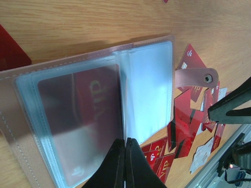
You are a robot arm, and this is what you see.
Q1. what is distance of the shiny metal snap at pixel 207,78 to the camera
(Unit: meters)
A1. 0.158m

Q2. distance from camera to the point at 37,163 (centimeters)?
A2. 9.8cm

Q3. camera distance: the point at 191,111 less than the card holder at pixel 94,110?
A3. no

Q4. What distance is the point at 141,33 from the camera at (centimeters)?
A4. 13.4cm

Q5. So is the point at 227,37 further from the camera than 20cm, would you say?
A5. yes

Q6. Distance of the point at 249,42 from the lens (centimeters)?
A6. 33.1cm

